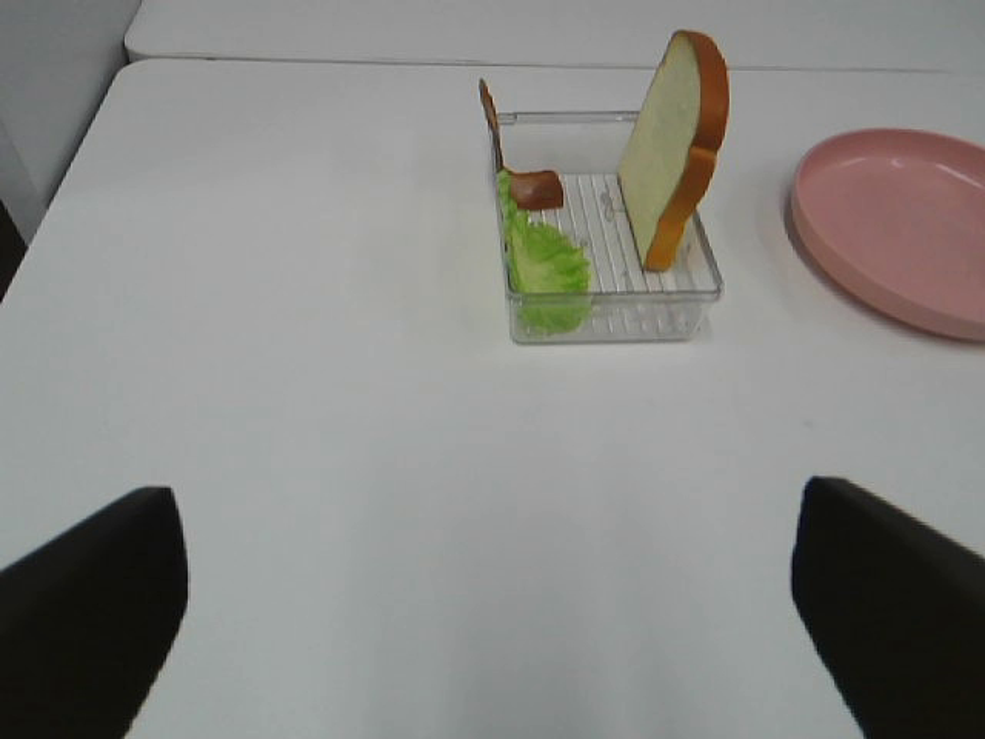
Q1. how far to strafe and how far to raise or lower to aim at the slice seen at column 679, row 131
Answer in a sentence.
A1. The alignment correction needed for the slice seen at column 679, row 131 in the gripper's frame is 12.6cm right and 2.2cm up.

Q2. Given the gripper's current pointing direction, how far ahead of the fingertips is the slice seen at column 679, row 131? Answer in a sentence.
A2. Projected onto the approach axis, the distance from the fingertips to the slice seen at column 679, row 131 comes to 39.2cm.

